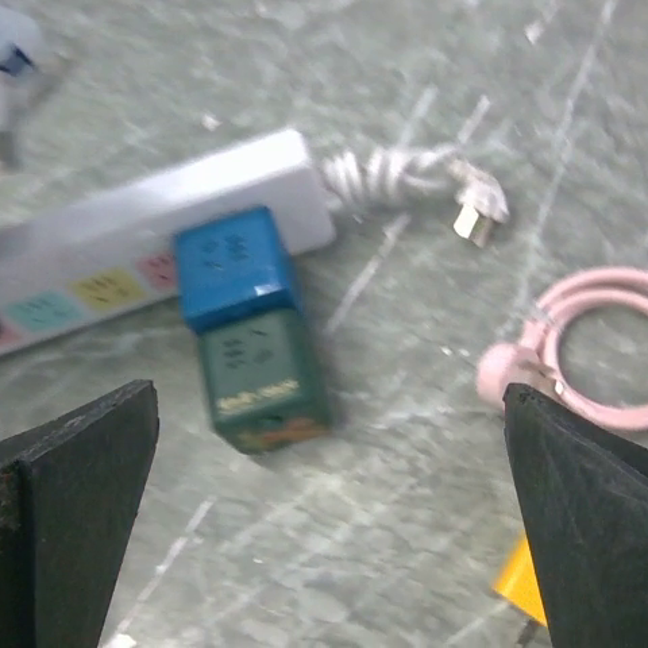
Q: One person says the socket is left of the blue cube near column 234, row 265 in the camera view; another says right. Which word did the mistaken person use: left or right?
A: right
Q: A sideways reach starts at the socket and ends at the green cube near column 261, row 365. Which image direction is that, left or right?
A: right
